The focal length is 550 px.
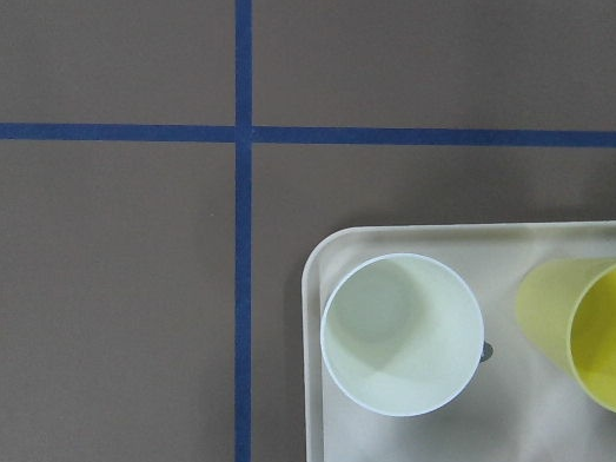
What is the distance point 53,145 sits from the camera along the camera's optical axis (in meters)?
0.331

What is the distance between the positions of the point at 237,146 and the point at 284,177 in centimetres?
3.5

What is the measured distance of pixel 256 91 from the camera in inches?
13.24

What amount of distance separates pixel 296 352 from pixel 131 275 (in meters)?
0.114

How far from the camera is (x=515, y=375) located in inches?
13.80

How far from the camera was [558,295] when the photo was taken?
0.296 metres

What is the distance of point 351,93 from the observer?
0.340 metres

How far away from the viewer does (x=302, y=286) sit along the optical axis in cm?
34.2

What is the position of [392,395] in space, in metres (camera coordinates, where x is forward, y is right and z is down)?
(0.283, 0.044, 0.085)

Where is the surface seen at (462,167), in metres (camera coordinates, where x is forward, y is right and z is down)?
(0.346, 0.095, -0.039)

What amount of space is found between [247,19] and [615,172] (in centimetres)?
24.6

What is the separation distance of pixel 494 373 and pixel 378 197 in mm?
133

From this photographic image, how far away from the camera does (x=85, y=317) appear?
33.6 cm

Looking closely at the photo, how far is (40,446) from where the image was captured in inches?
13.29

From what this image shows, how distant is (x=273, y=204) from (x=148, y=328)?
0.363 feet

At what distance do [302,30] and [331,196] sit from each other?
102 millimetres

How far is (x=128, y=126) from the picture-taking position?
33.3 centimetres

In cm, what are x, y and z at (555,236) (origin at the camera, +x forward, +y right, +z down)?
(34.8, 15.3, 0.3)
